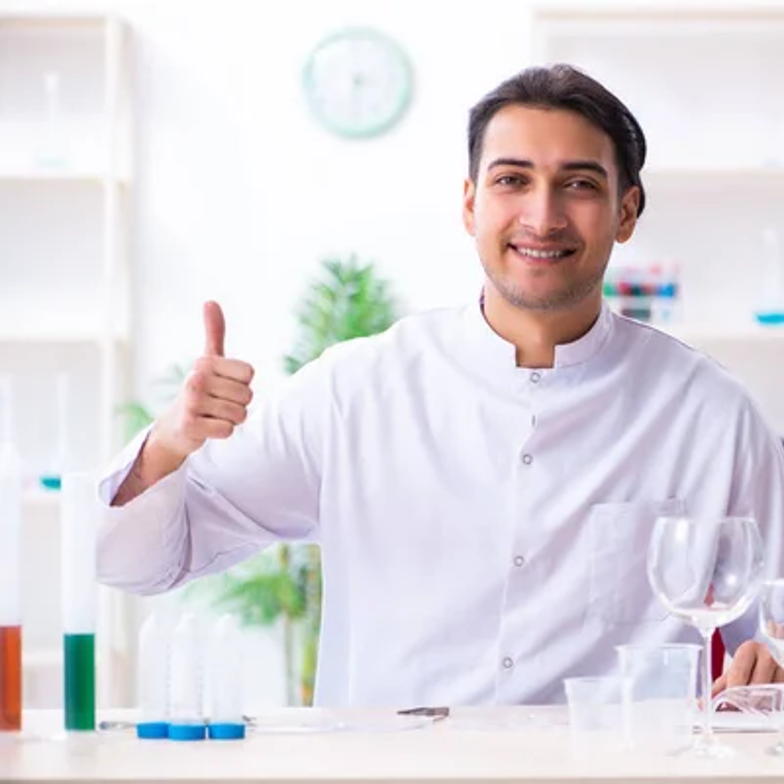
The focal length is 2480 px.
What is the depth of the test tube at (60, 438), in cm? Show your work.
Endpoints: (68, 374), (50, 491)
True span ≈ 31.3 cm
Span in the image = √((68 - 50)² + (491 - 374)²) = 118 px
Depth = focal length × true span / span in the image = 2480 × 31.3 / 118 = 657.8 cm
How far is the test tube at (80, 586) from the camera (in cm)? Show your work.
Endpoints: (78, 471), (78, 730)
True span ≈ 24.3 cm
Span in the image = 730 - 471 = 259 px
Depth = focal length × true span / span in the image = 2480 × 24.3 / 259 = 232.7 cm
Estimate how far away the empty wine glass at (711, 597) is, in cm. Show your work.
Endpoints: (705, 515), (697, 756)
True span ≈ 20.9 cm
Span in the image = √((705 - 697)² + (756 - 515)²) = 241 px
Depth = focal length × true span / span in the image = 2480 × 20.9 / 241 = 215.1 cm
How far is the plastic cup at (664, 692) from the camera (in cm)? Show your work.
Endpoints: (658, 644), (658, 752)
True span ≈ 9.5 cm
Span in the image = 752 - 644 = 108 px
Depth = focal length × true span / span in the image = 2480 × 9.5 / 108 = 218.1 cm
